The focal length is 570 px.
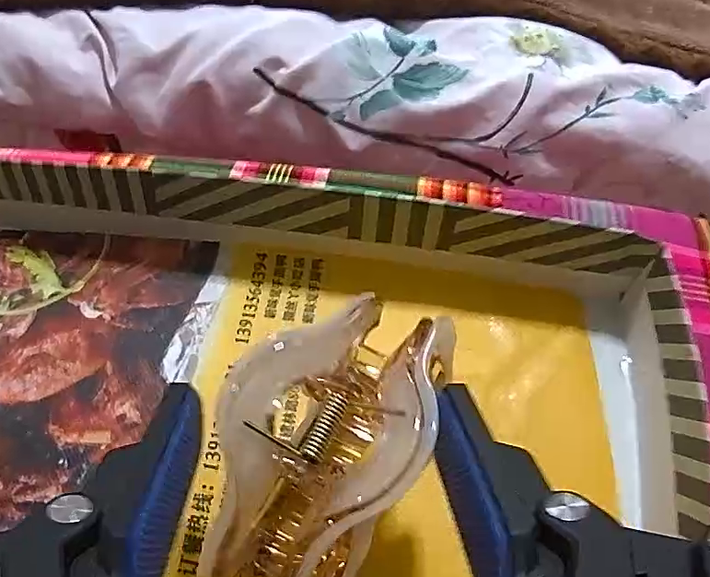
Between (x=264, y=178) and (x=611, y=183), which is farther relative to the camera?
(x=611, y=183)

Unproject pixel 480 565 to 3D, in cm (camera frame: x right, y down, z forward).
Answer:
(1.8, 3.9, 7.2)

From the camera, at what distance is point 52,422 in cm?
15.7

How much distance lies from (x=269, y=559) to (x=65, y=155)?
155 millimetres

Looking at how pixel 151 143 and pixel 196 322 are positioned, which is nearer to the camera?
pixel 196 322

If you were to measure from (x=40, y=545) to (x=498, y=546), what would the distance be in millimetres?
60

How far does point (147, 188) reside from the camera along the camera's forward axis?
0.601ft

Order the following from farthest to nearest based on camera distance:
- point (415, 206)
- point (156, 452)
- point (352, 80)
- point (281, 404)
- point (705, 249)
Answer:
point (352, 80) > point (705, 249) > point (415, 206) > point (281, 404) > point (156, 452)

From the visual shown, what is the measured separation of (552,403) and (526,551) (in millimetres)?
113

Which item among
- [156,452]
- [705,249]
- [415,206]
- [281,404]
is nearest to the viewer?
[156,452]

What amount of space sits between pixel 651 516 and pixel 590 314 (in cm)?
7.5

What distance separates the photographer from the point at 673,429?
148mm

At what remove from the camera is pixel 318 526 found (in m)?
0.108

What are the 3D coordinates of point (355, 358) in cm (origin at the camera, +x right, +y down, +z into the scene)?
(0.0, 1.6, 12.8)

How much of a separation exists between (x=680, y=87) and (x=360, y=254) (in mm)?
336

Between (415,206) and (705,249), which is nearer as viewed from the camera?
(415,206)

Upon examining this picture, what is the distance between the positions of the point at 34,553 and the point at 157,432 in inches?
1.35

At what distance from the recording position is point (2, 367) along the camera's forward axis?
16.6 centimetres

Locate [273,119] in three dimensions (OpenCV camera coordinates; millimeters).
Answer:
(-55, -115, 373)

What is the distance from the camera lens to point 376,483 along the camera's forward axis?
0.109m

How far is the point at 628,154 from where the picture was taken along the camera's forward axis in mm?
351

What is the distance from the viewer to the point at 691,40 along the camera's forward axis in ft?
1.455

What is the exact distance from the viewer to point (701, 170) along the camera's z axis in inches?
13.79
